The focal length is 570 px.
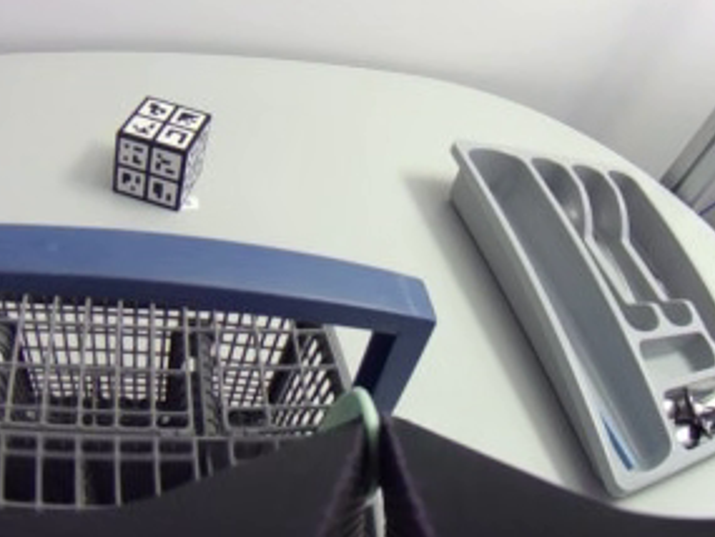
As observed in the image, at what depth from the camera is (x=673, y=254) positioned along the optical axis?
0.596 metres

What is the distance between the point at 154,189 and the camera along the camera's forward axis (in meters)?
0.428

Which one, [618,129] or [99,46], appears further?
[618,129]

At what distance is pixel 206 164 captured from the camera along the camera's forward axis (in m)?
0.492

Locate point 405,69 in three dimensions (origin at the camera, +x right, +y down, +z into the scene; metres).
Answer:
(0.067, -0.285, 0.774)

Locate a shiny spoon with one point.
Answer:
(713,405)

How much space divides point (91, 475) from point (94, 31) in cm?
55.6

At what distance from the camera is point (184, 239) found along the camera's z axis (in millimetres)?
133

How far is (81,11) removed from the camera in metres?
0.537

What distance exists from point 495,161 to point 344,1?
0.288 m

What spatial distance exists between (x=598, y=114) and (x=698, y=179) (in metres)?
0.257

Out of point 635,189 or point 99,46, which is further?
point 635,189

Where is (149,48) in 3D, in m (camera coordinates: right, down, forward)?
(-0.248, -0.262, 0.610)

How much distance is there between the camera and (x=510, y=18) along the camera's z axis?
75.6 cm

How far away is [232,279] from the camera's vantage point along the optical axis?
13.0 cm

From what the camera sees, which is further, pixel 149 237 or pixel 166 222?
pixel 166 222

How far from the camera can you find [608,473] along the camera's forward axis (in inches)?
14.17

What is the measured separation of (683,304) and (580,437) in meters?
0.221
